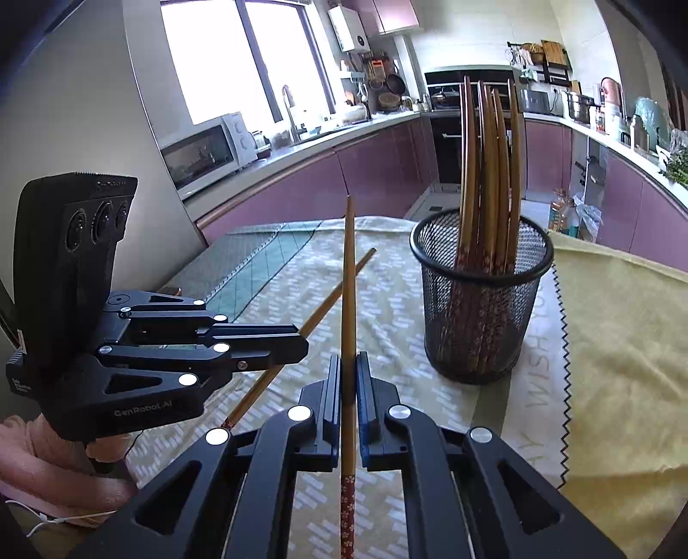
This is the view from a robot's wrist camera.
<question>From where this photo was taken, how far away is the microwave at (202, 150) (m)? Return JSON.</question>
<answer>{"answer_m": 0.748}</answer>
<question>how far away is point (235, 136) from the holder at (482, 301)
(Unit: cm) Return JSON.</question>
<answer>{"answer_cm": 106.0}</answer>
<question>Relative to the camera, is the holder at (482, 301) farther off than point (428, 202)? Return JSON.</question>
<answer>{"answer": false}</answer>
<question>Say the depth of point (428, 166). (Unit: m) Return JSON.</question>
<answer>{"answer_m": 2.140}</answer>
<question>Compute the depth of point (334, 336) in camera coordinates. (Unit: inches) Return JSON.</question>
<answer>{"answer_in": 9.6}</answer>
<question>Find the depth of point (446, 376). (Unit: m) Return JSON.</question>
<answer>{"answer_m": 0.181}</answer>
